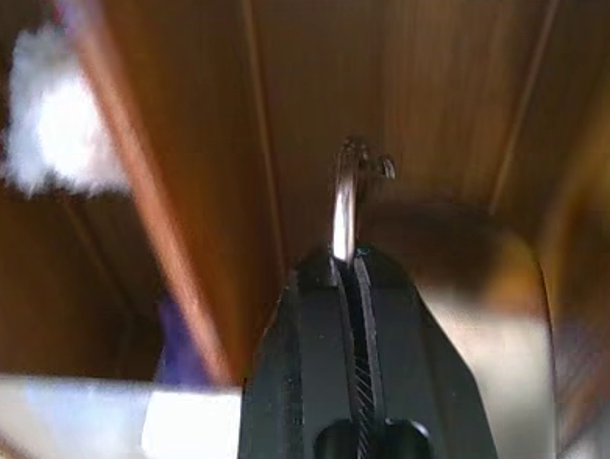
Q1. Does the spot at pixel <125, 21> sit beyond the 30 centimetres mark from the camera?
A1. no

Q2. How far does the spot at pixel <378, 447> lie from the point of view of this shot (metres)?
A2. about 0.074 metres

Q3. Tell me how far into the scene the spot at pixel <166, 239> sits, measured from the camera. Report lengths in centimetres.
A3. about 21.8 centimetres

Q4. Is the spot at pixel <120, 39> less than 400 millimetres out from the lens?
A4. yes

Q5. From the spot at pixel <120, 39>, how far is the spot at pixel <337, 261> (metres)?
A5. about 0.098 metres

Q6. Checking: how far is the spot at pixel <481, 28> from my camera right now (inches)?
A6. about 13.5 inches

